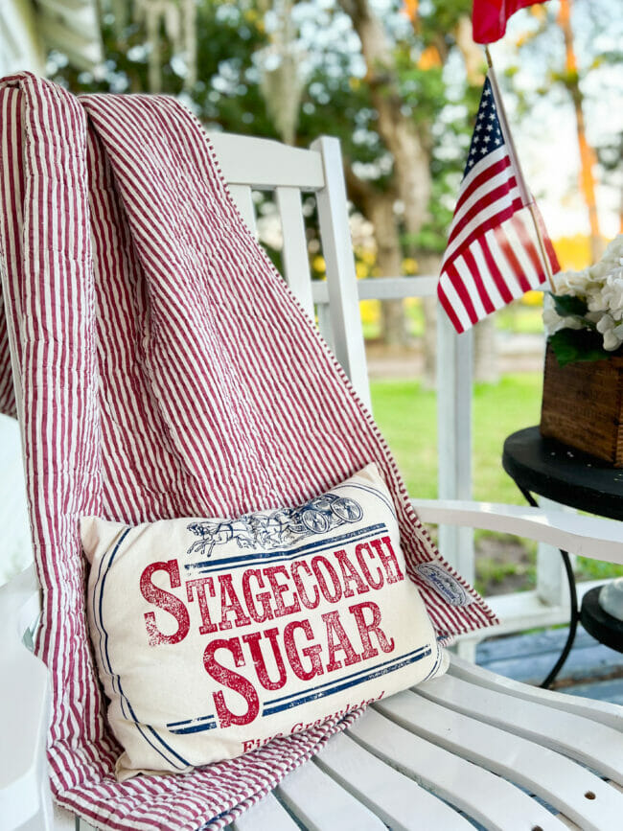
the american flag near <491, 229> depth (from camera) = 1.61 meters
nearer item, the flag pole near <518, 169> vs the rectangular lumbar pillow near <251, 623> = the rectangular lumbar pillow
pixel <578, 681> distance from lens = 1.98 meters
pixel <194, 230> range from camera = 1.42 meters
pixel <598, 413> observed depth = 1.46 meters
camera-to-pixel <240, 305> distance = 1.46 meters
